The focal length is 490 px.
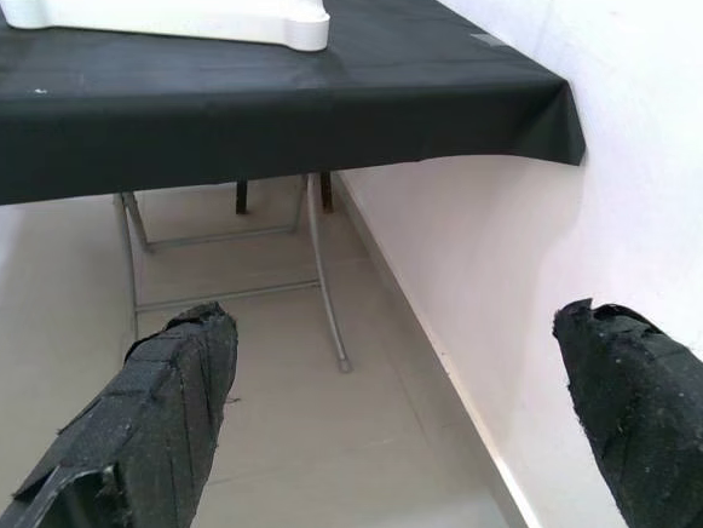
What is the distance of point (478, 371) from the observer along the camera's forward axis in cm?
90.7

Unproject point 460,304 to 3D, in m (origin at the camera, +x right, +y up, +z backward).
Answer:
(0.206, -0.077, -0.932)

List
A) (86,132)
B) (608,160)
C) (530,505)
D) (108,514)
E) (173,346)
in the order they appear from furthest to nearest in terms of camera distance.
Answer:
(530,505)
(608,160)
(86,132)
(173,346)
(108,514)

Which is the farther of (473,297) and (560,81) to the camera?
(473,297)

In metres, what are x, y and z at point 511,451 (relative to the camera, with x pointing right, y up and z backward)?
(0.275, -0.322, -0.845)

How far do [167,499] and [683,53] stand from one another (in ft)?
1.86

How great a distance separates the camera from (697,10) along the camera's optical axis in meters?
0.45

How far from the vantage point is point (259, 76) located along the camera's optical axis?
0.51 meters

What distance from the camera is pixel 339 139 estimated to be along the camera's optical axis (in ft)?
1.71

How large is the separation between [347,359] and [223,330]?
98.7 centimetres

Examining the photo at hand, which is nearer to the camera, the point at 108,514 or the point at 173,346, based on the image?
the point at 108,514

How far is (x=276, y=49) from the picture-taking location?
58.6 centimetres

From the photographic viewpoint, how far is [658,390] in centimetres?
7.3

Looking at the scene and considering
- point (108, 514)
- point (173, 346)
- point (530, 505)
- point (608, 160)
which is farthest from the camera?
point (530, 505)

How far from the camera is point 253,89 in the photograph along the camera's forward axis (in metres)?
0.48

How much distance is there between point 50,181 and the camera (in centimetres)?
45.6

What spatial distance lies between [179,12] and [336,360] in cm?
72.3

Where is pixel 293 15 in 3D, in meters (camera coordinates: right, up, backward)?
(-0.068, 0.291, -0.578)

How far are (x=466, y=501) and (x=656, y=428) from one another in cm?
90.4

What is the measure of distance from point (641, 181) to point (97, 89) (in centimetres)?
55.0

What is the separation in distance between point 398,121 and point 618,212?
270mm

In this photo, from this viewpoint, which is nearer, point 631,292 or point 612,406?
point 612,406

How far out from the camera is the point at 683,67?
18.35 inches
